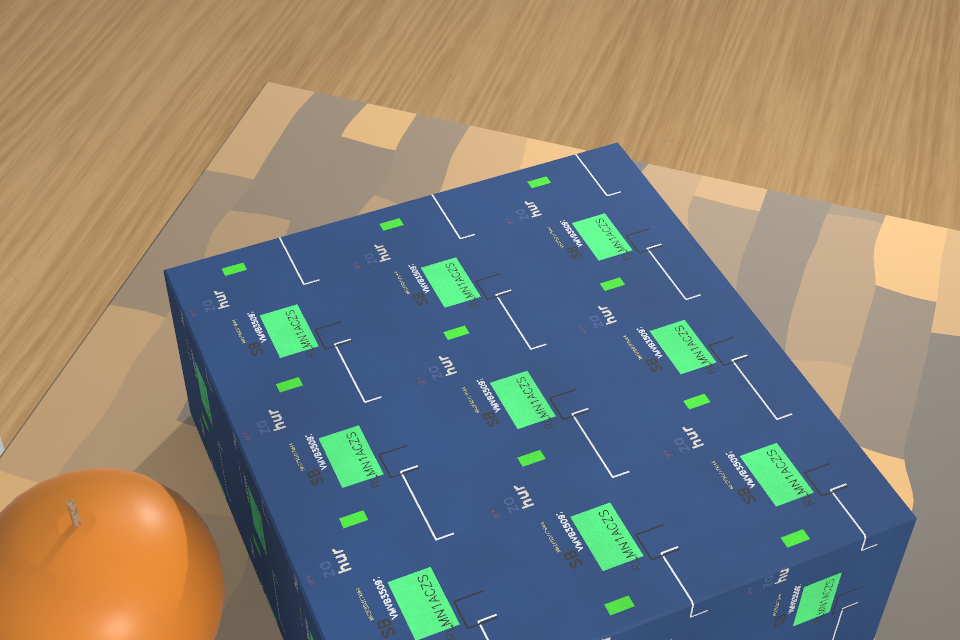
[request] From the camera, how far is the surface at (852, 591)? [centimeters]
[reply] It's roughly 47.3cm from the lens.
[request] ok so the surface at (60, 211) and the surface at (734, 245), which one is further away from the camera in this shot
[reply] I'd go with the surface at (60, 211).
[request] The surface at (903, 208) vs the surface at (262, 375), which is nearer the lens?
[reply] The surface at (262, 375) is the nearer one.
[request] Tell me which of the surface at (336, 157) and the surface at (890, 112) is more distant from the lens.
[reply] Farther: the surface at (890, 112)
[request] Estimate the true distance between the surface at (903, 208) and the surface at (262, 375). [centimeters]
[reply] Roughly 141.5cm in a straight line.
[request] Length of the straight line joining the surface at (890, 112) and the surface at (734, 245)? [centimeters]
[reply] Approximately 133.9cm.
